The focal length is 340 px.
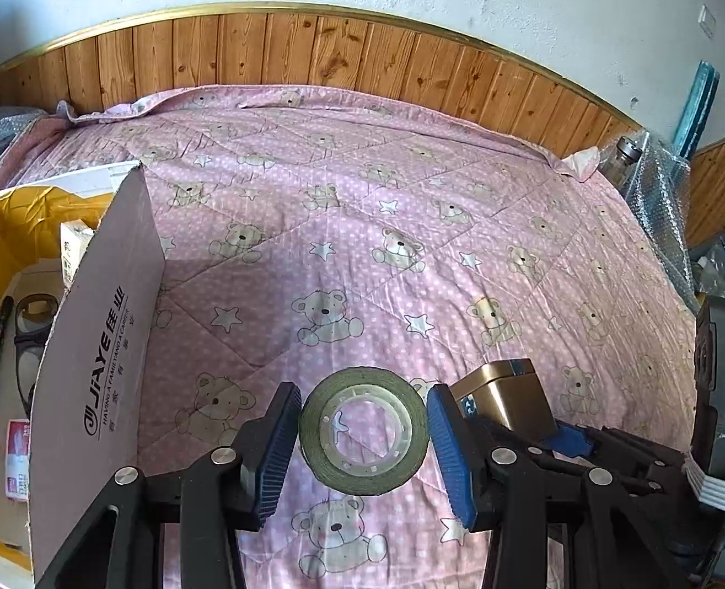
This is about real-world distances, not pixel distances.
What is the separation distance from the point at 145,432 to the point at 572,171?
0.949 meters

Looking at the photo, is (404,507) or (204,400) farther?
(204,400)

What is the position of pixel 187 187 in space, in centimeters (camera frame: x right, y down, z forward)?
(-23.2, -14.4, 39.1)

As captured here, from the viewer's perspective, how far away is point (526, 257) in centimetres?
42.4

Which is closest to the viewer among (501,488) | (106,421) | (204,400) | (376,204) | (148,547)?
(148,547)

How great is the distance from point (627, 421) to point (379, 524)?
30.6cm

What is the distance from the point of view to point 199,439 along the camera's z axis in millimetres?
212

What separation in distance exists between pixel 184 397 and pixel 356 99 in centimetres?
59.7

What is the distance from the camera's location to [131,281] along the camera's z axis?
0.214 metres

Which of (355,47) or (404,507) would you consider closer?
(404,507)

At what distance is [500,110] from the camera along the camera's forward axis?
2.056ft

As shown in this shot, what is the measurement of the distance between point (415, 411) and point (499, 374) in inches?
2.65

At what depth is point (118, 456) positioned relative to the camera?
0.159m

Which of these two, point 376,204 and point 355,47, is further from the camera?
point 355,47

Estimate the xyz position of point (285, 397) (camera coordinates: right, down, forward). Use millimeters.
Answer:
(-26, 34, 108)

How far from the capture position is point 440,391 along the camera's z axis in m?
0.113

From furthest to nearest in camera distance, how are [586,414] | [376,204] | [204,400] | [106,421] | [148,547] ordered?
[376,204]
[586,414]
[204,400]
[106,421]
[148,547]

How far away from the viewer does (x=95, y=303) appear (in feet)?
0.519

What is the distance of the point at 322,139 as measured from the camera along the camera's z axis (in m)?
0.534

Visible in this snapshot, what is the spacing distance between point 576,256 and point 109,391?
1.957 ft

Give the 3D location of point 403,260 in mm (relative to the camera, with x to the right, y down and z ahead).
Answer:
(45, -38, 374)

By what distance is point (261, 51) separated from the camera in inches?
19.33

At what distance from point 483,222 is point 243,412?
390mm
